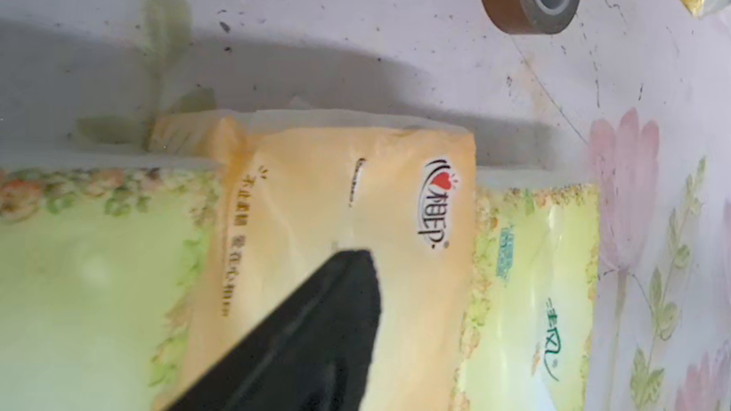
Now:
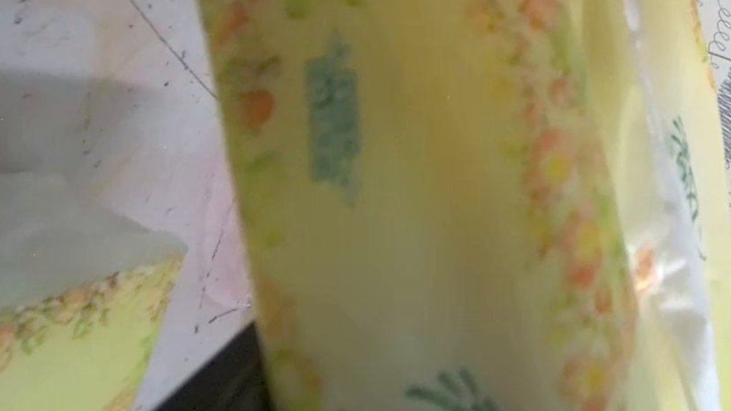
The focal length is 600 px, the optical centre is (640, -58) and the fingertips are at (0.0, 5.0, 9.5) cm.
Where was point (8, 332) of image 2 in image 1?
[559, 195]
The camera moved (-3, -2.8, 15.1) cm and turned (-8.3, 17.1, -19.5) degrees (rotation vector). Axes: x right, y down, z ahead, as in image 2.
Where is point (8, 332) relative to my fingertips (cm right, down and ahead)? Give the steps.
Match in image 1: (559, 195)
Lens distortion: small
Corrected for the turn = (559, 195) rotated by (8.3, -17.1, 19.5) degrees = (301, 46)
Shift in x = 301 - 8 = 293 px
Pixels from centre = 301 - 640 = -339 px
Depth = (focal length · move right - pixels from centre · move ahead) / shift = (600 · (-3) - (-339) · 15.1) / 293 = (-1800 - (-5118.9)) / 293 = 3318.9 / 293 = 11.3 cm
Right of the camera ≈ -12.0 cm
Down from the camera ≈ 6.9 cm
From the fingertips = (right, down, depth) - fingertips = (-12.0, 6.9, 11.3) - (0.0, 5.0, 9.5) = (-12.0, 1.9, 1.8) cm
Would the fingertips close on that exact spot? no
